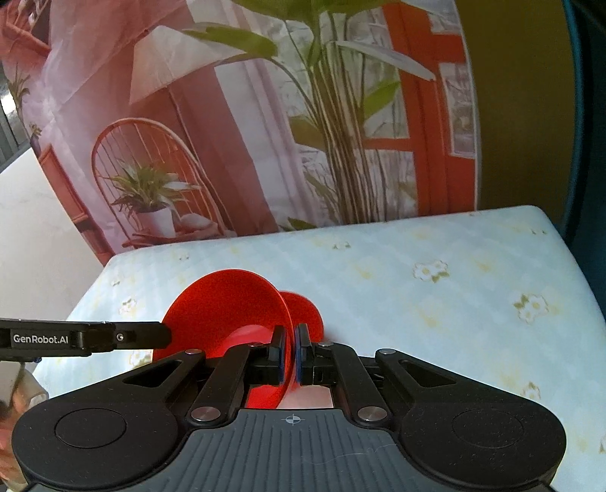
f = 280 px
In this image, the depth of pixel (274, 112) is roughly 42.0 cm.
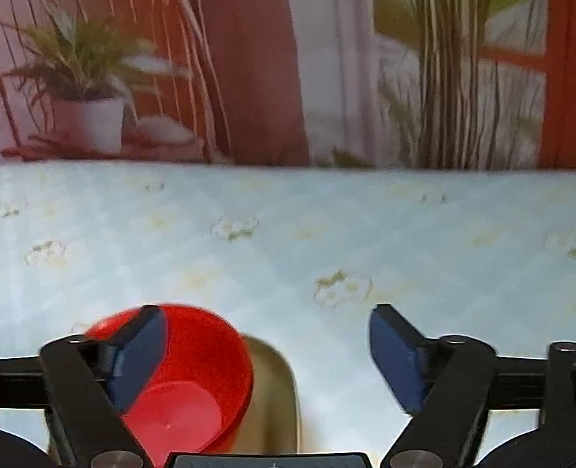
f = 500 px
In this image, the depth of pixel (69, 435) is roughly 6.4 cm.
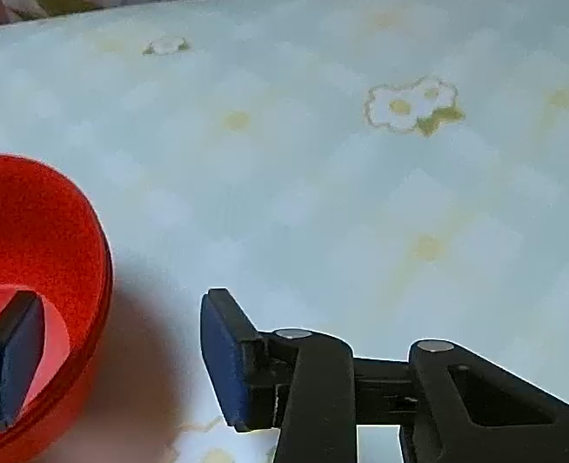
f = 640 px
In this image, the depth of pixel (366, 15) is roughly 35.1 cm.
